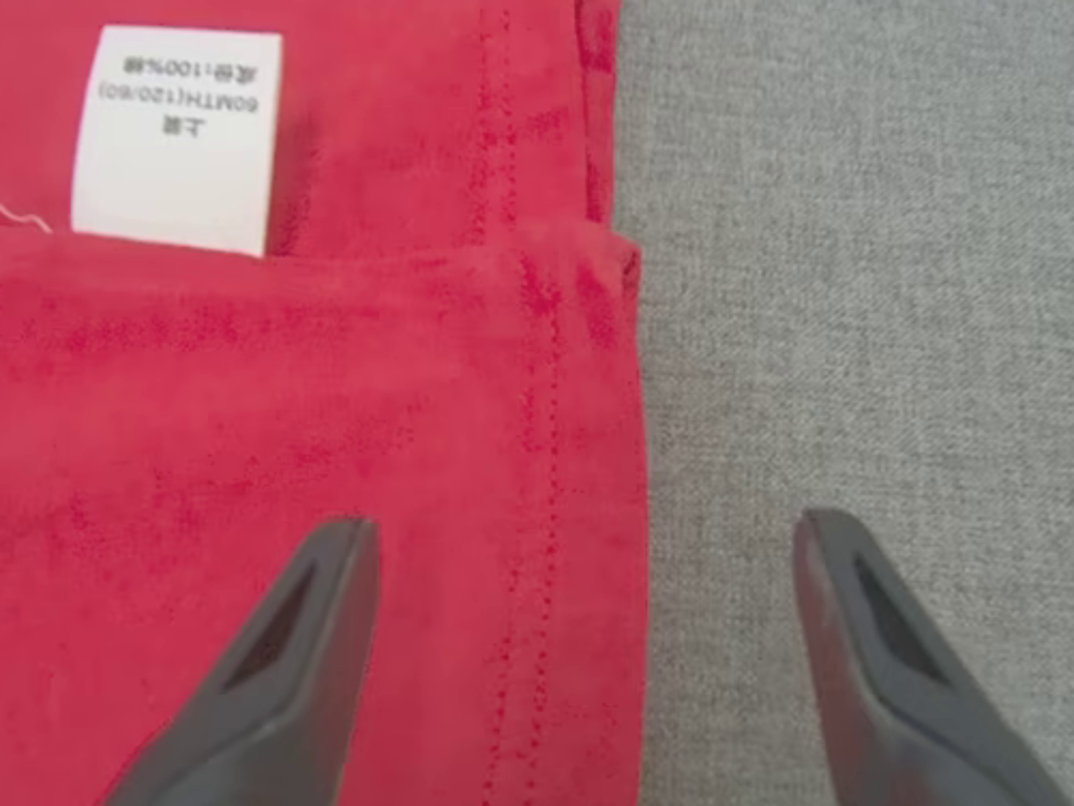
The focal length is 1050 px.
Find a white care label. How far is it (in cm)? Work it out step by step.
Position in the image: (176, 129)
Endpoints: (166, 241), (187, 30)
Span in pixels = sqrt((187 - 166)**2 + (241 - 30)**2) = 212 px
Actual span ~ 3.2 cm
Depth = focal length * actual span / span in pixels = 1050 * 3.2 / 212 = 15.8 cm
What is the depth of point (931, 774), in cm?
7.9
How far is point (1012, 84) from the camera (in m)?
0.192
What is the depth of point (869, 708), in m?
0.086
